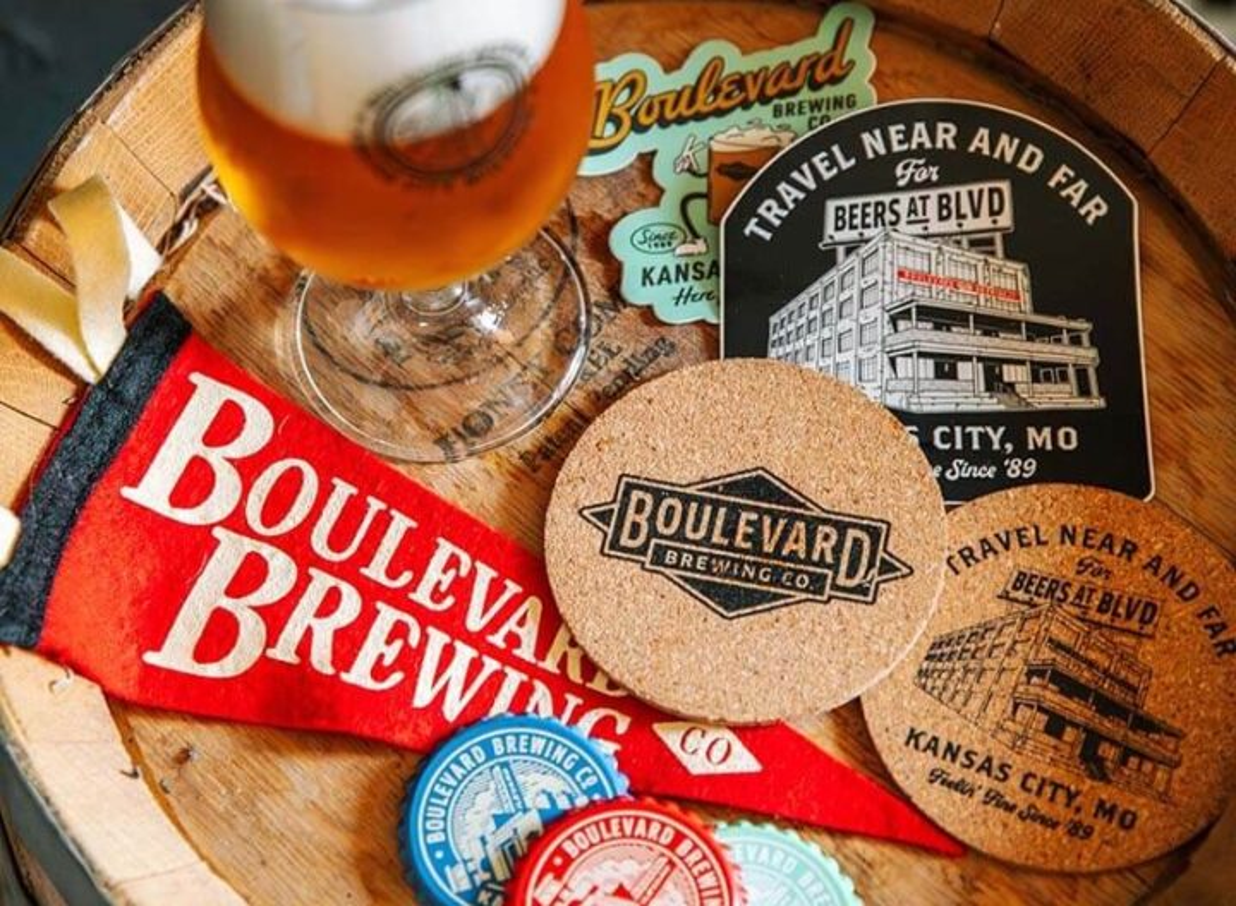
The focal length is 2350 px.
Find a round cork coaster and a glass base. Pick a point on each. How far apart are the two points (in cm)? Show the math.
Round cork coaster: at (745, 541), depth ≈ 59.3 cm
Glass base: at (443, 354), depth ≈ 63.7 cm
Offset across the image ≈ 9.4 cm
Depth offset = 63.7 - 59.3 = 4.4 cm
Straight-line distance = √(offset across the image² + depth offset²) = √(9.4² + 4.4²) = 10.4 cm
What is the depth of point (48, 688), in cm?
57.8
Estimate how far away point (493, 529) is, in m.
0.606
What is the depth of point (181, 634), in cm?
59.3
